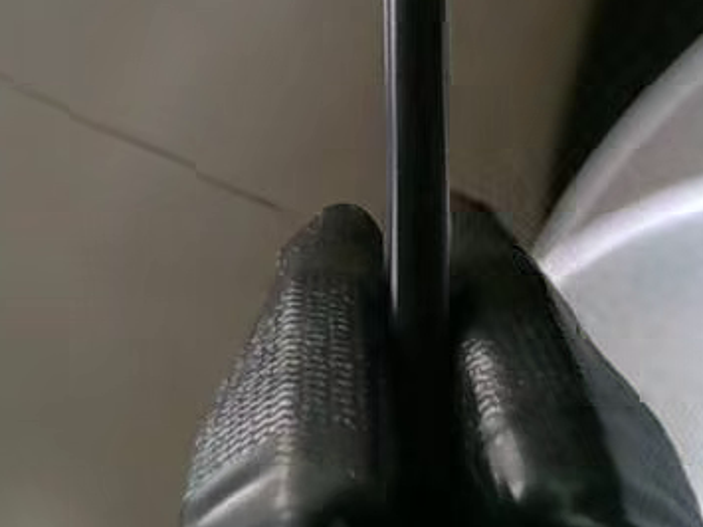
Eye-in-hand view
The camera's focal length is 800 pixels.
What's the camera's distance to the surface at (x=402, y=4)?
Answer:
7.1 centimetres, roughly.
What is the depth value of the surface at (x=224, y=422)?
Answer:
Roughly 6.3 centimetres.
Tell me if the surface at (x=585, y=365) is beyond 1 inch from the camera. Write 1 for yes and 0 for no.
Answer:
1
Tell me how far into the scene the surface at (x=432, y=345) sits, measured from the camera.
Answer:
It's about 6.9 centimetres away.
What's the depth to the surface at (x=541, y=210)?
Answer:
It's about 30.2 centimetres away.
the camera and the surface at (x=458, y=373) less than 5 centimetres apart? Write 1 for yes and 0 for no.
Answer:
0
